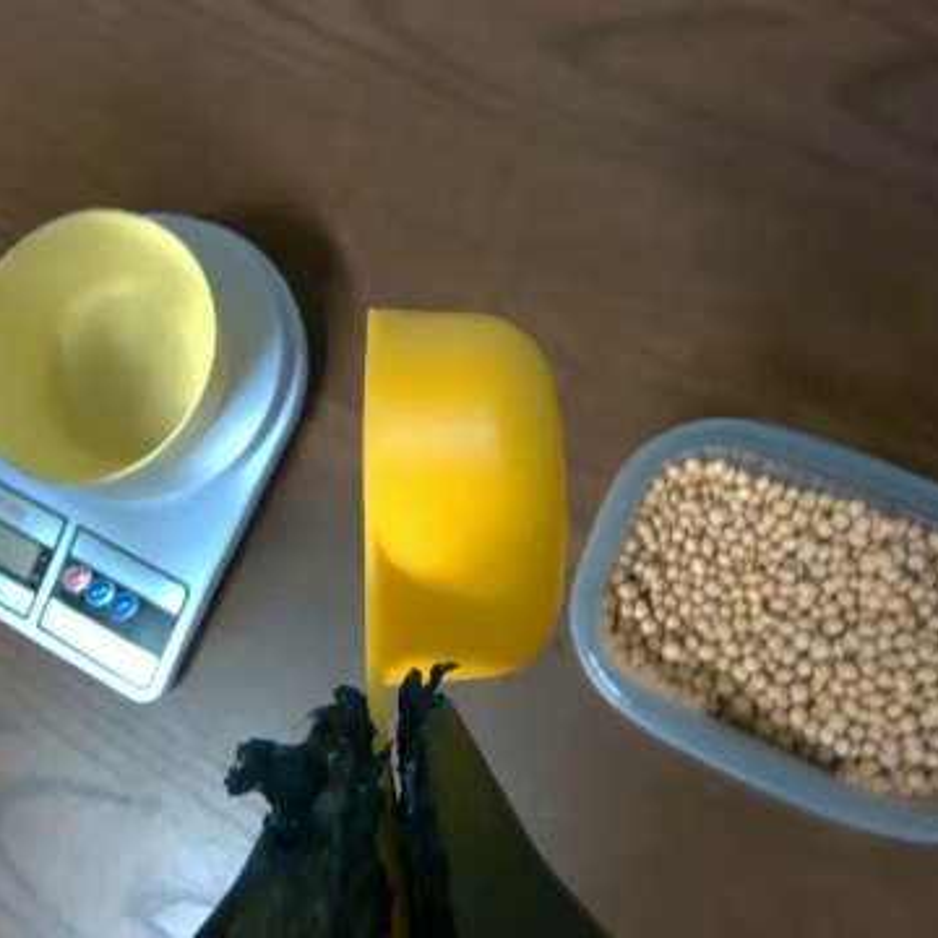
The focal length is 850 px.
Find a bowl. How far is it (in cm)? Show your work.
Location: (814, 465)
Edges: (766, 791), (896, 467)
Apparent size = sqrt((896 - 766)**2 + (791 - 467)**2) = 349 px
Physical size ~ 12.3 cm
Depth = focal length * physical size / apparent size = 850 * 12.3 / 349 = 30.0 cm
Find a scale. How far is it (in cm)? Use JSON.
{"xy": [89, 561], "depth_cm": 40.8}
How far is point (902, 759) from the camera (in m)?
0.29
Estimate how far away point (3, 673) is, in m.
0.43
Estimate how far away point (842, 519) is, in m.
0.31
